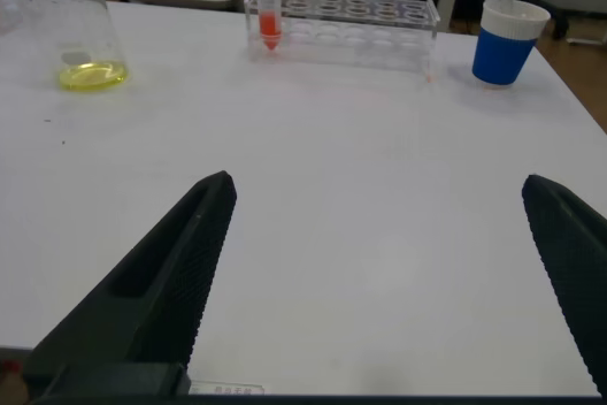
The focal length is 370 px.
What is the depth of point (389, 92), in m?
0.460
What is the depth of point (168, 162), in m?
0.336
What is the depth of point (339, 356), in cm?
22.6
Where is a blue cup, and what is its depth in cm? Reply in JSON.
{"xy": [513, 20], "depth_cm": 42.1}
